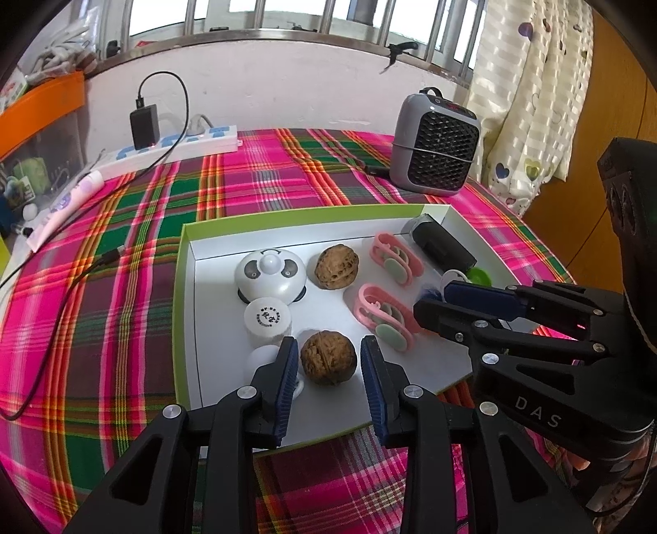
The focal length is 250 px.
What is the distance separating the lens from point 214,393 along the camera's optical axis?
11.6 centimetres

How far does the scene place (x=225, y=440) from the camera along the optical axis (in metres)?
0.06

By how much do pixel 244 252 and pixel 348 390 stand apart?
0.410 feet

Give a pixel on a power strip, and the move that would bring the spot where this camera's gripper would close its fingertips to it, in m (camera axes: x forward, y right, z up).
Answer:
(198, 148), offset (0.169, -0.189, 0.225)

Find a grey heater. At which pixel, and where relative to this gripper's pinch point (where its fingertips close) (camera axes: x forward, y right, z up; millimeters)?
[435, 143], offset (118, 126, 194)

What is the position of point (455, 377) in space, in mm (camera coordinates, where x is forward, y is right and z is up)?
(143, 84, -65)

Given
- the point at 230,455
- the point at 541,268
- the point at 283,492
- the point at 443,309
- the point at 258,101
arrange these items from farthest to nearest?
the point at 258,101 → the point at 541,268 → the point at 443,309 → the point at 283,492 → the point at 230,455

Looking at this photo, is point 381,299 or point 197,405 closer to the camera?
point 197,405

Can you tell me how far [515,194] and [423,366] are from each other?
0.79 metres

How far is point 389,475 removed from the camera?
10.1 centimetres

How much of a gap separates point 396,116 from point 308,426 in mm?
659

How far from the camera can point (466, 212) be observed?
0.30m

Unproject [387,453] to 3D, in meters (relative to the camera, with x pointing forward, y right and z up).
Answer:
(0.110, 0.031, -0.093)

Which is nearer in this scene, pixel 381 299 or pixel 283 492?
pixel 283 492

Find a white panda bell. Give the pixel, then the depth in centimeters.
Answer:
(269,275), 15.3 centimeters

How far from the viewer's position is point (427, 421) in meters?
0.06

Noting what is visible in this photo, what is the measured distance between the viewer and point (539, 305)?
0.11 meters

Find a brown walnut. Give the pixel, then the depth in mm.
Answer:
(327,357), 118 mm

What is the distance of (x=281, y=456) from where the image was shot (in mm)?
103

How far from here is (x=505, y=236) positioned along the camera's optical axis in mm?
287

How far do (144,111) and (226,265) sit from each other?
30.8cm

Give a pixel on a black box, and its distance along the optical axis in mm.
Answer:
[444,246], 194 mm

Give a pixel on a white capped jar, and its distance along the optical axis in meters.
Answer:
[267,318], 0.132 meters
